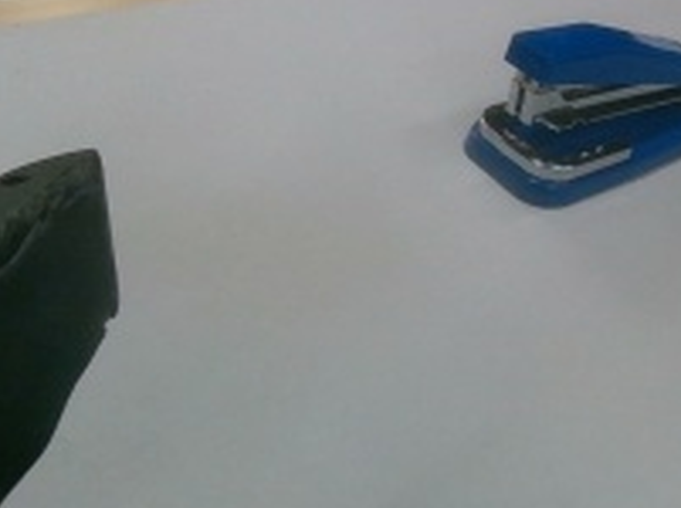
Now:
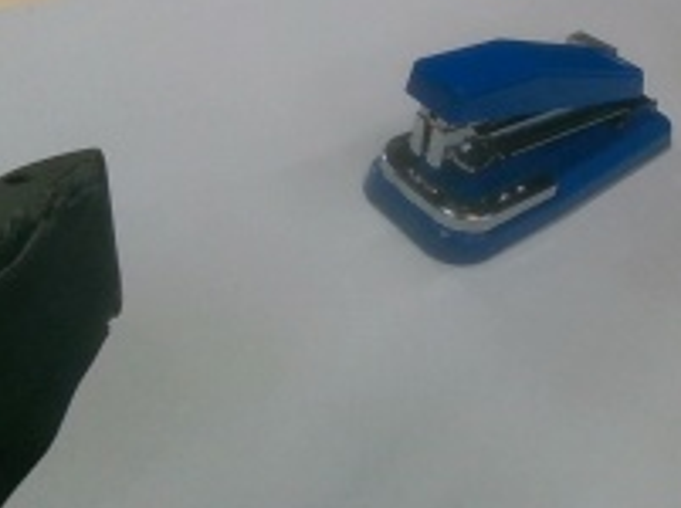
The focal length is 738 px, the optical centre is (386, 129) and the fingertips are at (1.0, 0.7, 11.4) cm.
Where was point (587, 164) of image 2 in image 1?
[661, 136]
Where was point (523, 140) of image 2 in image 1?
[604, 109]
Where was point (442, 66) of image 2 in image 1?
[536, 38]
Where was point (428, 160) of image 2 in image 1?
[521, 119]
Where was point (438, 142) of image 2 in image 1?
[530, 102]
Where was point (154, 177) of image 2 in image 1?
[260, 142]
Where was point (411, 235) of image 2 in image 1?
[502, 182]
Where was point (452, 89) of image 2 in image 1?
[544, 56]
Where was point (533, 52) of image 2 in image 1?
[615, 35]
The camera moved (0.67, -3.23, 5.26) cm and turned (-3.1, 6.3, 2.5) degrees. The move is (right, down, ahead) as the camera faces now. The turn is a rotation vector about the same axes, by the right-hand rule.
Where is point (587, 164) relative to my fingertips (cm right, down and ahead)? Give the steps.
In image 1: (661, 136)
Lens distortion: small
With the camera's turn undone = (661, 136) rotated by (3.1, -6.3, -2.5) degrees = (571, 87)
Parallax in y = 87 - 164 = -77 px
Pixels from centre = 87 - 129 = -42 px
Depth = (focal length * move down - pixels from centre * move ahead) / parallax = (738 * (-3.23) - (-42) * 5.26) / (-77) = (-2383.74 - (-220.92)) / (-77) = -2162.82 / (-77) = 28.1 cm
Right of the camera = (x - centre x) * depth / focal length = (587 - 386) * 28.1 / 738 = 7.7 cm
Down from the camera = (y - centre y) * depth / focal length = (164 - 129) * 28.1 / 738 = 1.3 cm
Offset = (right, down, depth) - fingertips = (7.7, 1.3, 28.1) - (1.0, 0.7, 11.4) = (6.7, 0.6, 16.7) cm
Is that point where the fingertips would close? no
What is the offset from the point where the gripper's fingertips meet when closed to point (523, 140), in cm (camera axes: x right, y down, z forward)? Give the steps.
In image 1: (604, 109)
Lens distortion: small
With the camera's turn undone = (604, 109) rotated by (3.1, -6.3, -2.5) degrees = (517, 62)
Parallax in y = 62 - 140 = -78 px
Pixels from centre = 62 - 129 = -67 px
Depth = (focal length * move down - pixels from centre * move ahead) / parallax = (738 * (-3.23) - (-67) * 5.26) / (-78) = (-2383.74 - (-352.42)) / (-78) = -2031.32 / (-78) = 26.0 cm
Right of the camera = (x - centre x) * depth / focal length = (523 - 386) * 26.0 / 738 = 4.8 cm
Down from the camera = (y - centre y) * depth / focal length = (140 - 129) * 26.0 / 738 = 0.4 cm
Offset = (right, down, depth) - fingertips = (4.8, 0.4, 26.0) - (1.0, 0.7, 11.4) = (3.8, -0.3, 14.6) cm
Is that point where the fingertips would close? no
